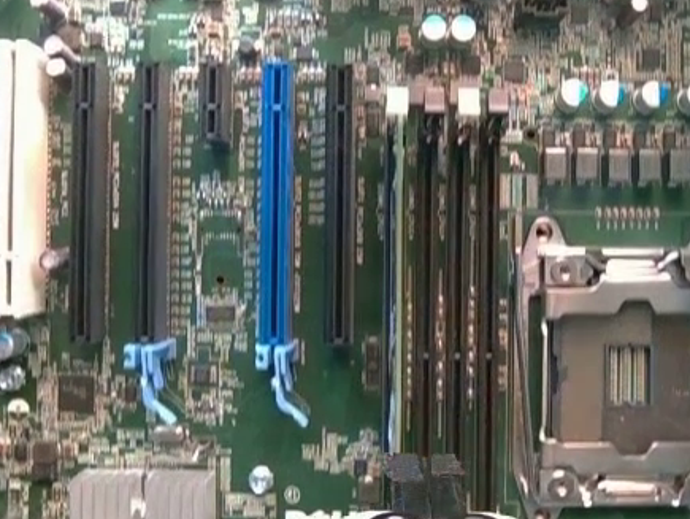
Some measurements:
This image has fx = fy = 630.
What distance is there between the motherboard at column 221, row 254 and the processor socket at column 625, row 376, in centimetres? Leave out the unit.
14
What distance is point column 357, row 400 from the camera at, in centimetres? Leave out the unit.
21
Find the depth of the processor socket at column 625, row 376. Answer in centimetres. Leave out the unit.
20
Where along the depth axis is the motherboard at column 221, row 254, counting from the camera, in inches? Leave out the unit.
8
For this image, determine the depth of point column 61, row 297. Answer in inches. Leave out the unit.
9
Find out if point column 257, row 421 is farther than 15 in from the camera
no
